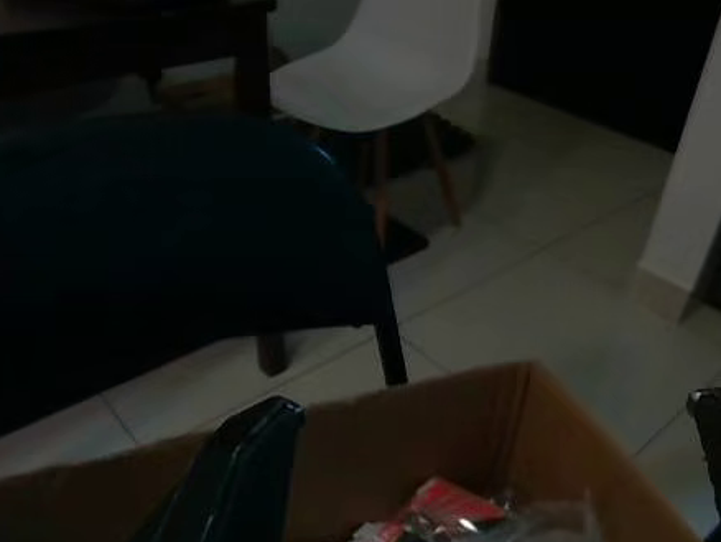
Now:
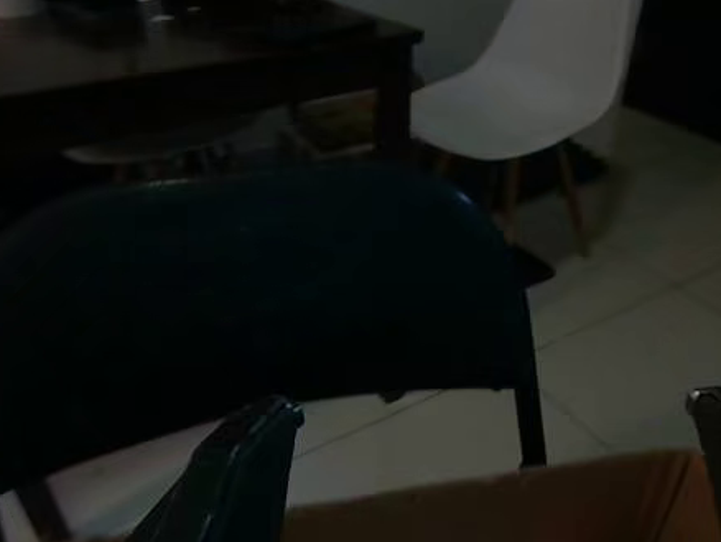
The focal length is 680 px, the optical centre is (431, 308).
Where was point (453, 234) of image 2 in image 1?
[306, 181]
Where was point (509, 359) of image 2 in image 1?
[369, 300]
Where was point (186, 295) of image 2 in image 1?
[38, 247]
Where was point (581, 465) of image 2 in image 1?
[436, 384]
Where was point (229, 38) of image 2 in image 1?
[72, 5]
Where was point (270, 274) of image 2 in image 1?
[126, 224]
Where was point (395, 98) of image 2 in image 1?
[254, 67]
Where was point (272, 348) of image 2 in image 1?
[133, 297]
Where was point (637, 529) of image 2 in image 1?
[494, 443]
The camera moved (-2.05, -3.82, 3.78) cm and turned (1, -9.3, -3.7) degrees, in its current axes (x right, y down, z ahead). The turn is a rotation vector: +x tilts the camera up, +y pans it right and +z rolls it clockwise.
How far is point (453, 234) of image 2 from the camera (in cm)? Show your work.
In image 1: (306, 181)
Lens distortion: small
Corrected for the turn = (306, 181) rotated by (-1, 9.3, 3.7) degrees = (426, 191)
Disparity in y = 191 − 234 = -43 px
Pixels from centre = 191 − 308 = -117 px
Depth = (focal length × move down − pixels from centre × move ahead) ÷ disparity = (680 × (-3.82) − (-117) × 3.78) ÷ (-43) = (-2597.6 − (-442.26)) ÷ (-43) = -2155.34 ÷ (-43) = 50.1 cm
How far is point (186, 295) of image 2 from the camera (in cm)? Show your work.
In image 1: (38, 247)
Lens distortion: small
Corrected for the turn = (38, 247) rotated by (-1, 9.3, 3.7) degrees = (178, 243)
Disparity in y = 243 − 295 = -52 px
Pixels from centre = 243 − 308 = -65 px
Depth = (focal length × move down − pixels from centre × move ahead) ÷ disparity = (680 × (-3.82) − (-65) × 3.78) ÷ (-52) = (-2597.6 − (-245.7)) ÷ (-52) = -2351.9 ÷ (-52) = 45.2 cm
